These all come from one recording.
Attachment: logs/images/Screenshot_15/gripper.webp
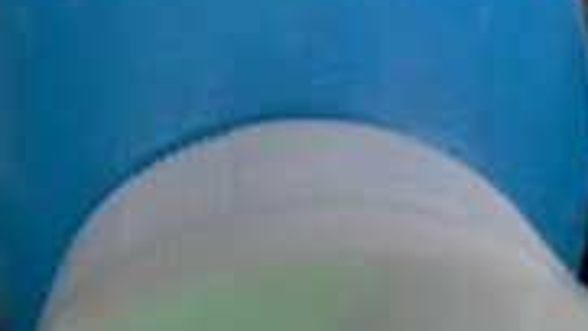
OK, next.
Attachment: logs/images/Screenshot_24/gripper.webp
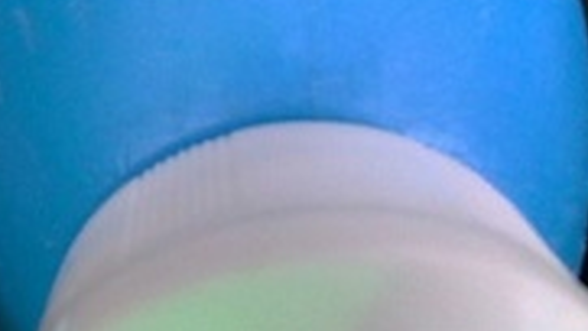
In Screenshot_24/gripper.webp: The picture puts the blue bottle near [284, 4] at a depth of 0.070 m.
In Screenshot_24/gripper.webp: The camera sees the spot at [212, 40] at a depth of 0.070 m.
